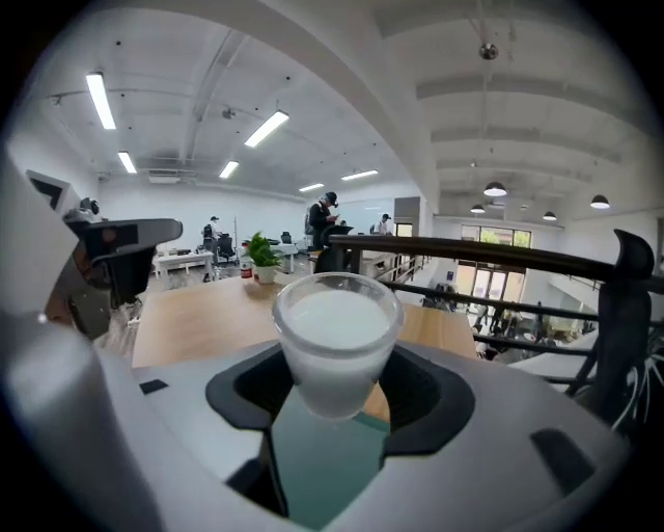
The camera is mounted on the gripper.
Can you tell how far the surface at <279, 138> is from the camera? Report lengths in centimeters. Along the camera's viewing axis, the surface at <279, 138> is 342.6 centimeters out.
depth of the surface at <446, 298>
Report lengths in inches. The camera sees the surface at <446, 298> at a depth of 25.9 inches.
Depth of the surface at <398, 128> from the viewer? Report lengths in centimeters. The surface at <398, 128> has a depth from the camera of 129.9 centimeters.
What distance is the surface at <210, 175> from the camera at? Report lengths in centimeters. The camera sees the surface at <210, 175> at a depth of 406.5 centimeters.
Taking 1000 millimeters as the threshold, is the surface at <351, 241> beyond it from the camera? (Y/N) N
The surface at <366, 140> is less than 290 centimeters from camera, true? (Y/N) N
